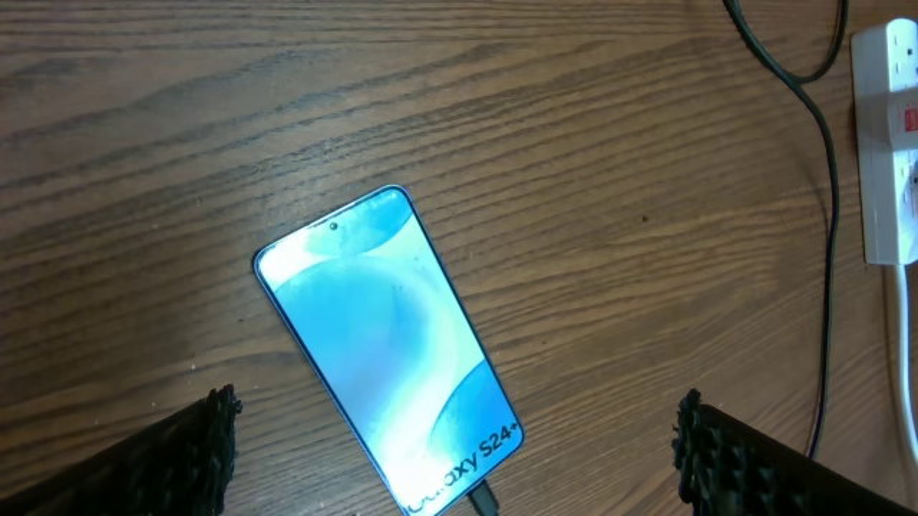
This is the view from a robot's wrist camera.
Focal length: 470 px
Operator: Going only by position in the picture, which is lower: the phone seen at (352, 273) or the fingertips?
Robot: the fingertips
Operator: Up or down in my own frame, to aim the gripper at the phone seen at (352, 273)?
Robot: down
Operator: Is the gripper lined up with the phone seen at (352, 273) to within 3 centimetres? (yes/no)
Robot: no
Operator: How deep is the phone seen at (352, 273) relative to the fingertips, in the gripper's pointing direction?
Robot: 11.5 centimetres
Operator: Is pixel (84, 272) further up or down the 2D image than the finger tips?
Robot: up
